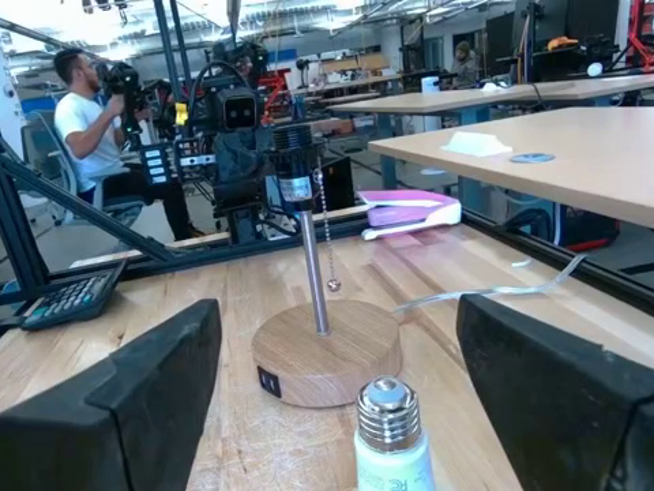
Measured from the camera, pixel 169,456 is 77 millimeters away.
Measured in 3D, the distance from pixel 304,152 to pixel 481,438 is 216 millimeters.
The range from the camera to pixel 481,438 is 278 millimeters.
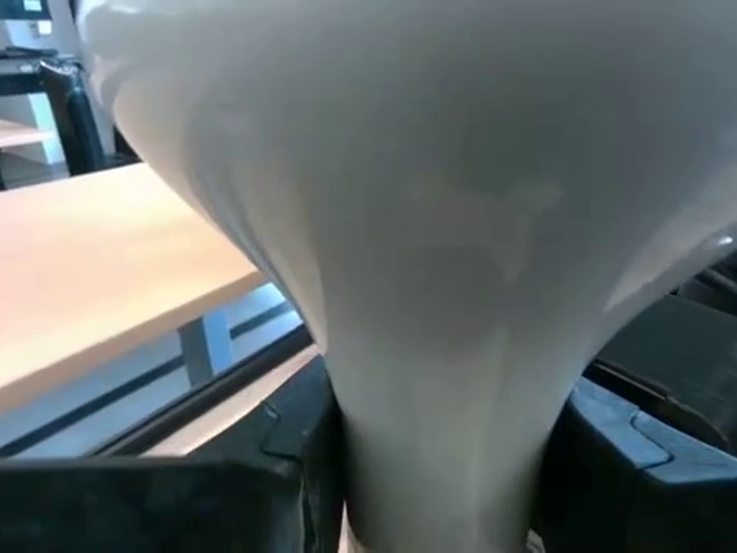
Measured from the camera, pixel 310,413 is 72 millimeters away.
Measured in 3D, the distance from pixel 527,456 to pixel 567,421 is 8 millimeters.
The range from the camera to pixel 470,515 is 72 millimeters.
